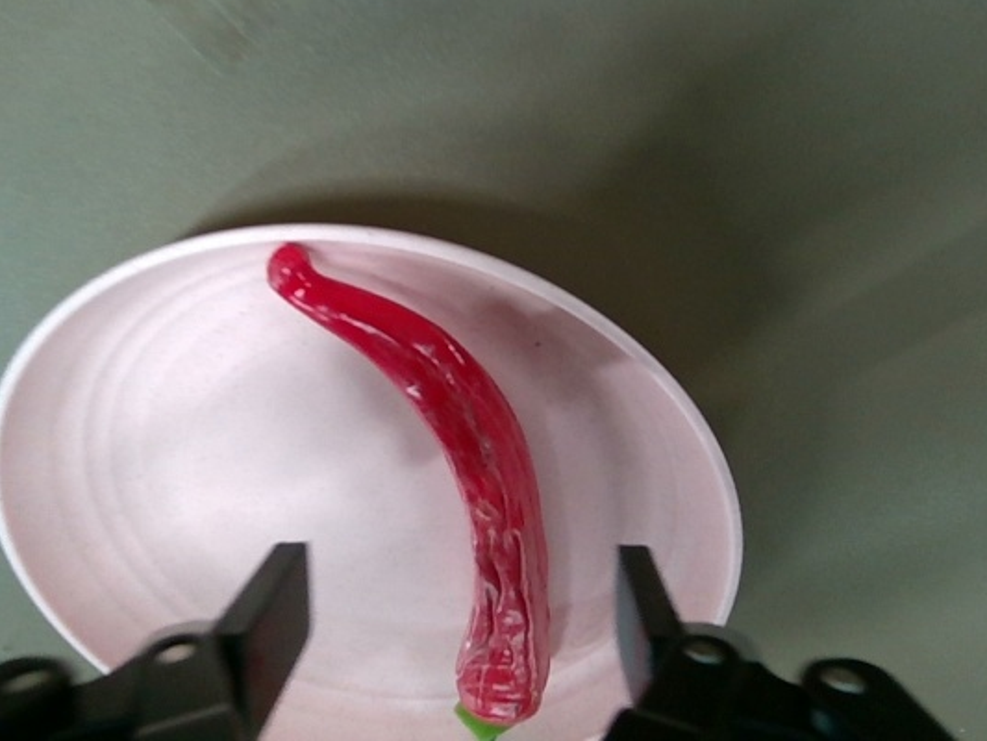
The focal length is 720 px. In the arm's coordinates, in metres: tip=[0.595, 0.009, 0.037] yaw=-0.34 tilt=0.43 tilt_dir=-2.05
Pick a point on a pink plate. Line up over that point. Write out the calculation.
Pink plate: at (178, 427)
Going straight down, the gripper lands at: (469, 529)
Gap right in the image ≈ -0.080 m
Gap up in the image ≈ 0.012 m
Image right, in the arm's axes = (cos(yaw), sin(yaw)) = (cos(-0.34), sin(-0.34)) = (0.943, -0.333)
Image up, in the arm's axes = (-sin(yaw), cos(yaw)) = (0.333, 0.943)
Move = gap right * image right + gap up * image up = -0.080 * (0.943, -0.333) + 0.012 * (0.333, 0.943) = (-0.071, 0.038) m
Goal = tip + move = (0.595, 0.009) + (-0.071, 0.038) = (0.524, 0.047) m
Length of the move = sqrt((-0.071)^2 + 0.038^2) = 0.081 m
Lined up before the move (within 0.02 m)? 0.081 >= 0.02, so no
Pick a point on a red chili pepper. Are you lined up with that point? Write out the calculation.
Red chili pepper: at (504, 658)
Going straight down, the gripper lands at: (469, 529)
Gap right in the image ≈ 0.008 m
Gap up in the image ≈ -0.048 m
Image right, in the arm's axes = (cos(yaw), sin(yaw)) = (cos(-0.34), sin(-0.34)) = (0.943, -0.333)
Image up, in the arm's axes = (-sin(yaw), cos(yaw)) = (0.333, 0.943)
Move = gap right * image right + gap up * image up = 0.008 * (0.943, -0.333) + (-0.048) * (0.333, 0.943) = (-0.008, -0.048) m
Goal = tip + move = (0.595, 0.009) + (-0.008, -0.048) = (0.587, -0.039) m
Length of the move = sqrt((-0.008)^2 + (-0.048)^2) = 0.049 m
Lined up (within 0.02 m)? 0.049 >= 0.02, so no
